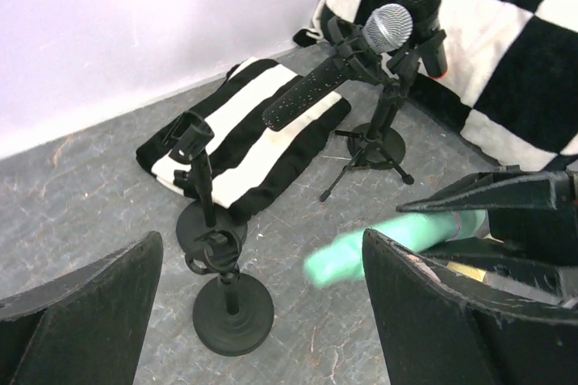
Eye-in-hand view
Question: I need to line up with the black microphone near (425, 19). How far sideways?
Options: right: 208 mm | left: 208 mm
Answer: right: 208 mm

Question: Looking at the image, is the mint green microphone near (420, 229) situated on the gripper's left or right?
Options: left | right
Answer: right

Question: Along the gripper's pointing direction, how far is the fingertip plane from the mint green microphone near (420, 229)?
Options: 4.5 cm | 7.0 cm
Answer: 7.0 cm

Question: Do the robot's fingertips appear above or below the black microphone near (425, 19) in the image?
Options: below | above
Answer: below

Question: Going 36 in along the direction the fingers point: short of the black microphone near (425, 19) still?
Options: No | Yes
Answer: No

